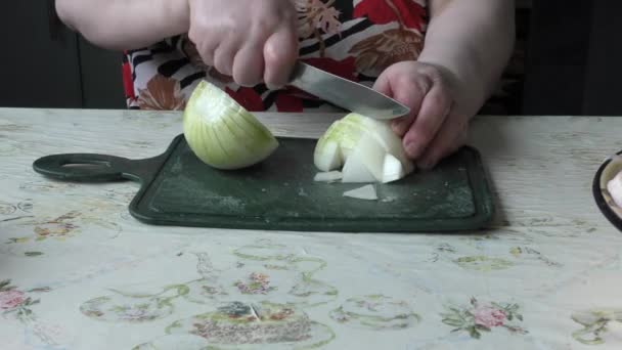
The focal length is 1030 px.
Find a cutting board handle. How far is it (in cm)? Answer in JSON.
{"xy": [91, 167], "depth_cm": 93.9}
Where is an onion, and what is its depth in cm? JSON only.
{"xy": [362, 150], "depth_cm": 90.3}
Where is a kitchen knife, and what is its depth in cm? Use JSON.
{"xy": [346, 93], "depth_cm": 91.6}
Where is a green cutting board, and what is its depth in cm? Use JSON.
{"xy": [286, 192], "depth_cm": 87.3}
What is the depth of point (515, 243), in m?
0.802
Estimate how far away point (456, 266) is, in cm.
76.8
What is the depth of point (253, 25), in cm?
90.0
